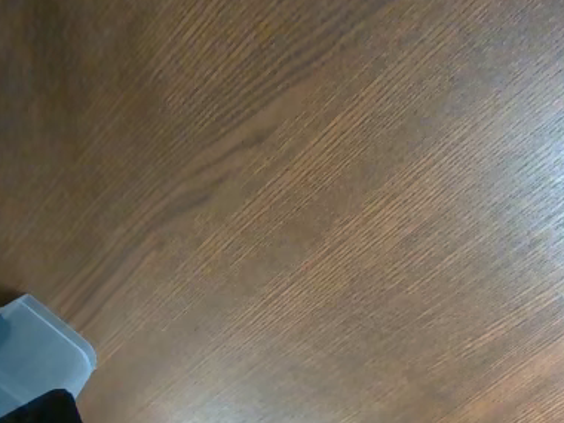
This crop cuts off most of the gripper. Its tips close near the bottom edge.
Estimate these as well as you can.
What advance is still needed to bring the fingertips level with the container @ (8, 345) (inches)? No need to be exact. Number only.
7
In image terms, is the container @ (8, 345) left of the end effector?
yes
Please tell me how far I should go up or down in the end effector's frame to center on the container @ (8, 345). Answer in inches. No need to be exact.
down by 5
